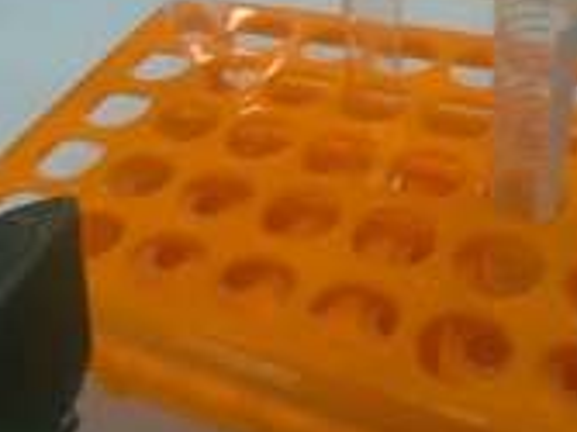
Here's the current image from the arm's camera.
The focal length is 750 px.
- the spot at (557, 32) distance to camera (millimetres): 136
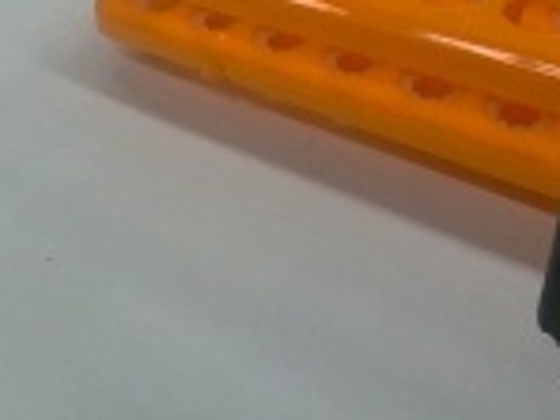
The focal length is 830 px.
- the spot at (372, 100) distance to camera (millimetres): 221
